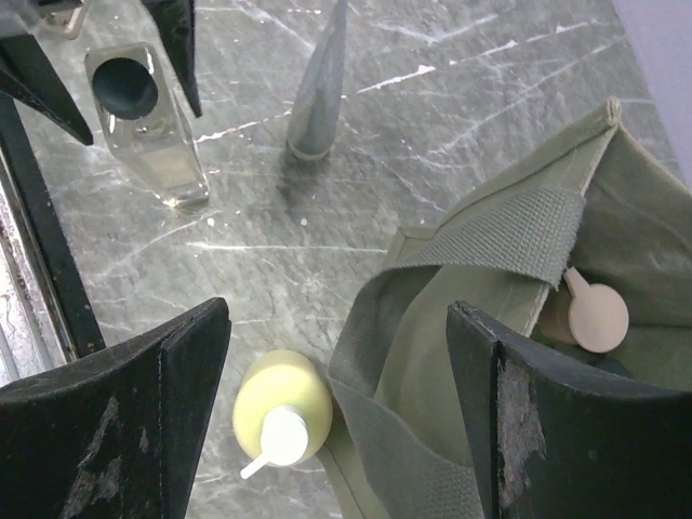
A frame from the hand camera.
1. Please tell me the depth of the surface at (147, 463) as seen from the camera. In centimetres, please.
About 9.1 centimetres.
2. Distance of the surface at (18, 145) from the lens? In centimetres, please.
About 41.4 centimetres.
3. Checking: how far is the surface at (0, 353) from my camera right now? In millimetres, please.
About 389 millimetres.
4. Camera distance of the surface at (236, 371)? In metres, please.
About 0.427 metres.
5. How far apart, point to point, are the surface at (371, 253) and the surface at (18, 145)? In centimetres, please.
About 36.8 centimetres.
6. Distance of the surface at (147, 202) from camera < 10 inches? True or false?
False.
